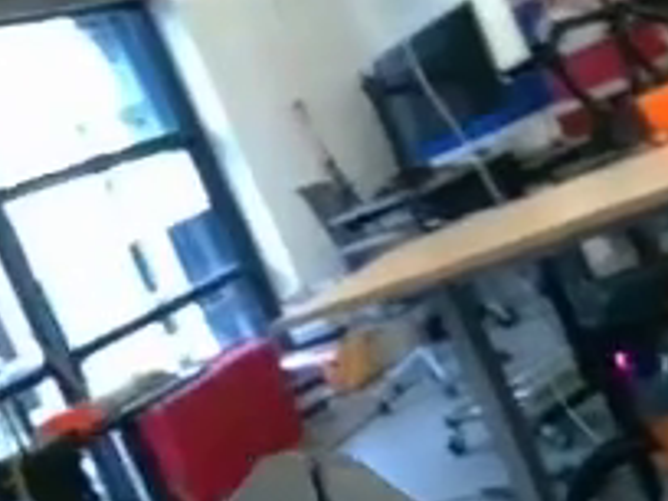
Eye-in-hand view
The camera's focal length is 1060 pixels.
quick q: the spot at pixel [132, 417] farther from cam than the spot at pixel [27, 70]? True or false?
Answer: false
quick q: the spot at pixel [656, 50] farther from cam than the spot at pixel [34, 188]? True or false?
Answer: false
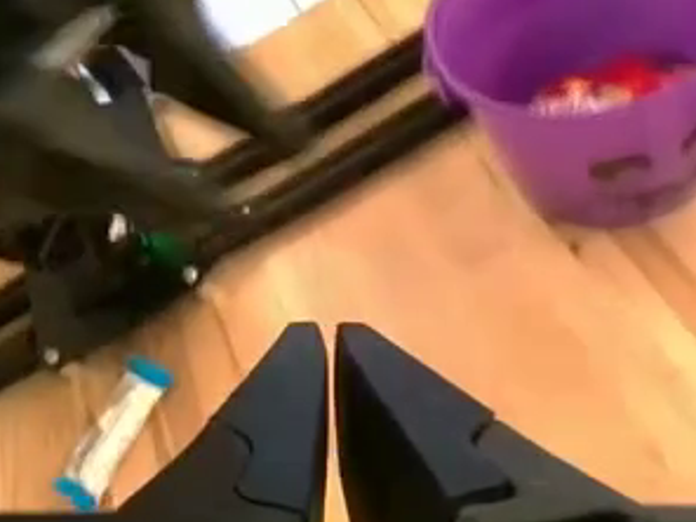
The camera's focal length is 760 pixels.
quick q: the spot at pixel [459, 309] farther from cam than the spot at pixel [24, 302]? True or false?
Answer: false
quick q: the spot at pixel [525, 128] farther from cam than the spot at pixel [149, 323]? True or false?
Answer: false
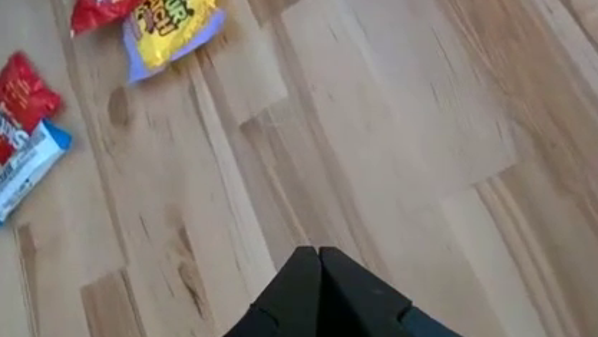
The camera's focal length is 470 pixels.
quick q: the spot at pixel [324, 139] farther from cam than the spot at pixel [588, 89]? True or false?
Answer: true
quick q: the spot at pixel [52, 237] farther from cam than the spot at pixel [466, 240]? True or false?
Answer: true
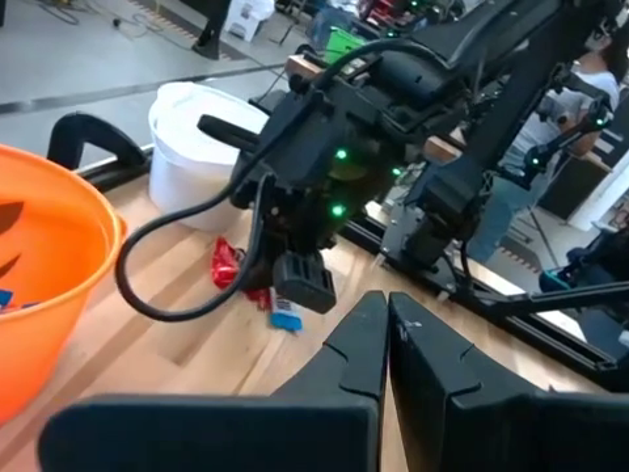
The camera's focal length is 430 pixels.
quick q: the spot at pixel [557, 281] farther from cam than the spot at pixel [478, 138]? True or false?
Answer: true
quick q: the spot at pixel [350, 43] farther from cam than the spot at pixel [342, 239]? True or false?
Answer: true
